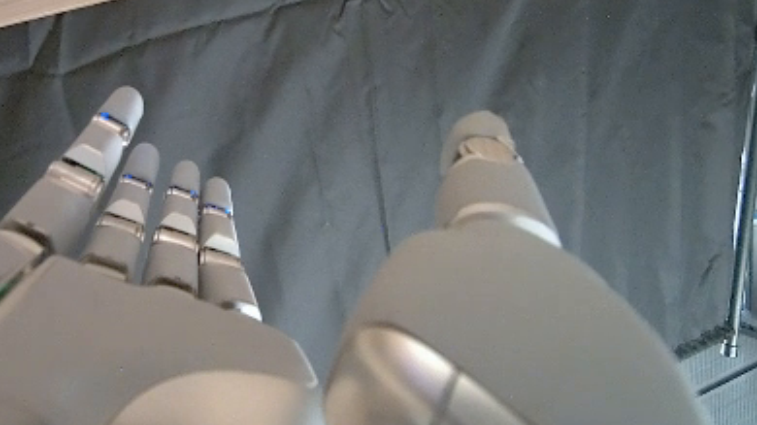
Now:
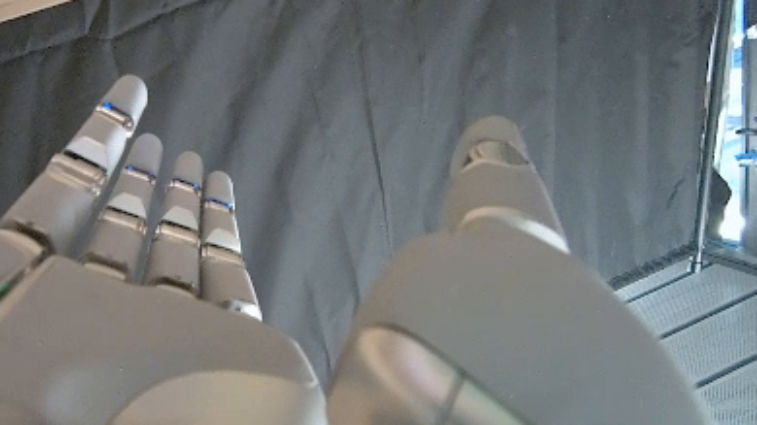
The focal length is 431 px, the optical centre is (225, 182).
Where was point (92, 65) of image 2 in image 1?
[36, 105]
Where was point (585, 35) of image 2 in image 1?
[618, 91]
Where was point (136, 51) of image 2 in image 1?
[95, 90]
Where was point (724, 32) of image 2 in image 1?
out of view
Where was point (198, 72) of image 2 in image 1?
[172, 119]
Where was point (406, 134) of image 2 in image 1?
[419, 198]
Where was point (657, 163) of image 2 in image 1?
[691, 236]
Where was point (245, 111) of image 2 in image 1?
[229, 167]
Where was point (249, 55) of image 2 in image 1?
[235, 100]
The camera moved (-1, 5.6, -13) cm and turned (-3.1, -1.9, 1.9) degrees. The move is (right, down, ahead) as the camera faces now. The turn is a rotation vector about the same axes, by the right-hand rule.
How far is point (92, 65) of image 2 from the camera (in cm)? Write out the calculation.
In image 1: (36, 105)
Lens distortion: small, but non-square pixels can throw off triangulation
Depth by eye ≈ 63.6 cm
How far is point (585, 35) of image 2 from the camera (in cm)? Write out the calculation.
In image 1: (618, 91)
Lens distortion: small, but non-square pixels can throw off triangulation
Depth by eye ≈ 81.1 cm
